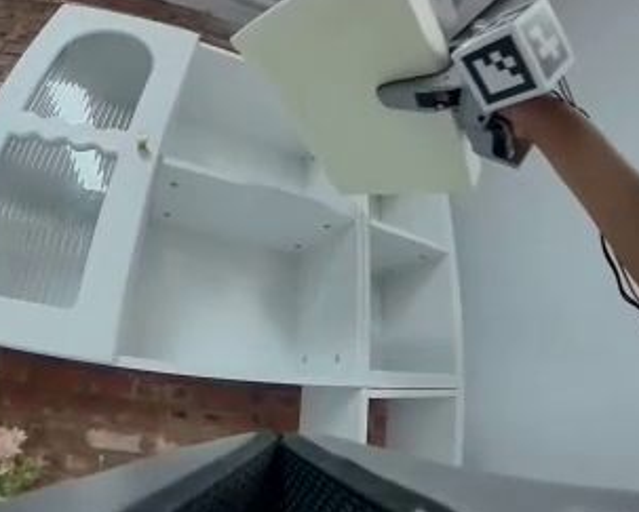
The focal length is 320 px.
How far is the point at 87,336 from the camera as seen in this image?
1.083 feet

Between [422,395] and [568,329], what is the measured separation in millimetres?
544

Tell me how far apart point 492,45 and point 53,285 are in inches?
21.61

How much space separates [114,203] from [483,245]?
3.737ft

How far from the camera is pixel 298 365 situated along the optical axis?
716mm

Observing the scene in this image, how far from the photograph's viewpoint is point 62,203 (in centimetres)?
36.3

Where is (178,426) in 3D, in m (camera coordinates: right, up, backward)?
(-0.314, -0.387, -0.614)

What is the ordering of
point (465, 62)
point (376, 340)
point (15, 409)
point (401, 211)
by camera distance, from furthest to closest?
1. point (401, 211)
2. point (376, 340)
3. point (15, 409)
4. point (465, 62)

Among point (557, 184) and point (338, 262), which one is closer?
point (338, 262)

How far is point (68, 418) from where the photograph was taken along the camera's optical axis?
0.498 metres

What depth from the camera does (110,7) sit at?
872 millimetres

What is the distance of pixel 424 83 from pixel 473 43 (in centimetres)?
8.3

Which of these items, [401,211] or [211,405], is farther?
[401,211]

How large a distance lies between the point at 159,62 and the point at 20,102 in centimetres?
25.6

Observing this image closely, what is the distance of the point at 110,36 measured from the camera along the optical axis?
1.560ft

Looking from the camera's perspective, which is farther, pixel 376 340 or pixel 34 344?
pixel 376 340

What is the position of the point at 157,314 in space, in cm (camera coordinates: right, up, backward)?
(-33.9, -12.2, -60.5)

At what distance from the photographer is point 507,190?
107.7cm

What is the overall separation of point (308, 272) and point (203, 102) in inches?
19.87

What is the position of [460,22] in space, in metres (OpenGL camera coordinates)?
(0.687, 1.109, -1.301)

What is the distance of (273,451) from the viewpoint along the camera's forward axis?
9.3 centimetres

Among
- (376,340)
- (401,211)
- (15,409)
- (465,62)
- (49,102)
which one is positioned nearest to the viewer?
(465,62)

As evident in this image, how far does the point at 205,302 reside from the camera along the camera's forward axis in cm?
66.9
